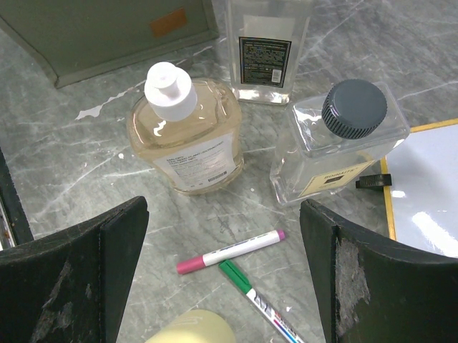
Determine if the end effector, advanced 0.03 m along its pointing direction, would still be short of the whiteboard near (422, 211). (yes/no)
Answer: yes
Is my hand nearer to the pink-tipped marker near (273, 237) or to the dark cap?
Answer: the dark cap
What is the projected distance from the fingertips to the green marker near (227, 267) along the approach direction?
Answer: about 0.027 m
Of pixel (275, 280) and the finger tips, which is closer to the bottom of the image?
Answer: pixel (275, 280)
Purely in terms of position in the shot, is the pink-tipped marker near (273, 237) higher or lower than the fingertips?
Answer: lower
